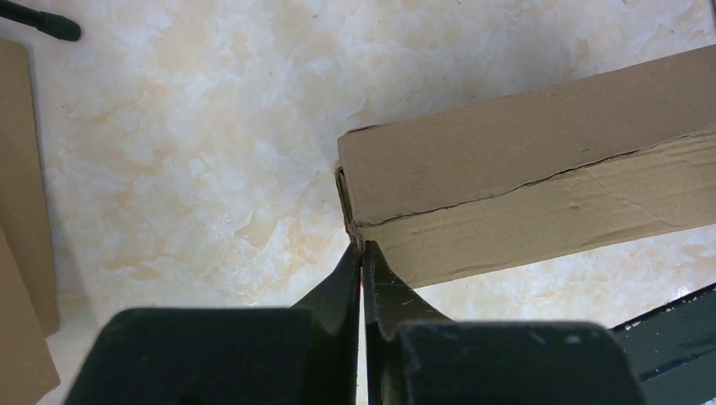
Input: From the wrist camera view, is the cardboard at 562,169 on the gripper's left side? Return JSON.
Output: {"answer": false}
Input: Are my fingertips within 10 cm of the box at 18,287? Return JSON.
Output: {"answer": false}
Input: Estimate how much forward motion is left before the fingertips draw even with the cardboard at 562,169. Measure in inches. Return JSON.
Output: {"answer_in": 1.4}
